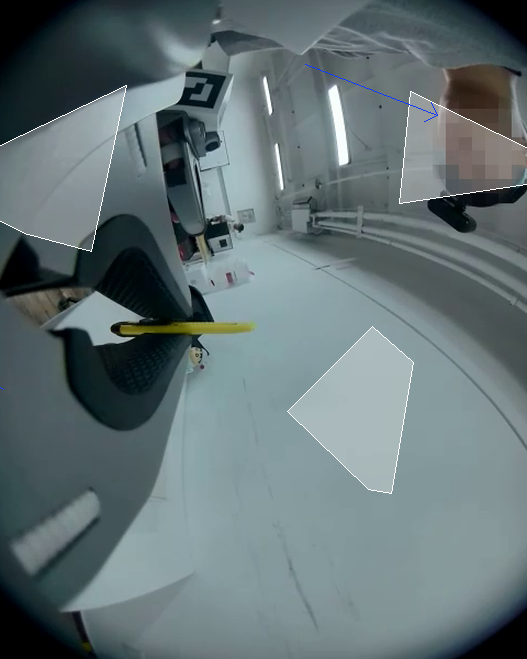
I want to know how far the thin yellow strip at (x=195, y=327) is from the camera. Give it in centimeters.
About 10.4 cm

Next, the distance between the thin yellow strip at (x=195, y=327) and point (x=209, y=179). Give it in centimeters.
About 680.2 cm

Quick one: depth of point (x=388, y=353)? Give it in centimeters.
About 74.0 cm

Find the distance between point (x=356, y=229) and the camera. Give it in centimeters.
About 172.6 cm

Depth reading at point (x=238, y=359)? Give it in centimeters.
About 91.6 cm

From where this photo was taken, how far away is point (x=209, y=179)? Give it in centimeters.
About 429.9 cm

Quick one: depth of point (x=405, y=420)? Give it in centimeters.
About 47.1 cm

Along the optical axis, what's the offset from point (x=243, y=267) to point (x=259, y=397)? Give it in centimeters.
About -107.8 cm

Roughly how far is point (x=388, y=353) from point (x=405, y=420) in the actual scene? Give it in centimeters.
About 37.0 cm

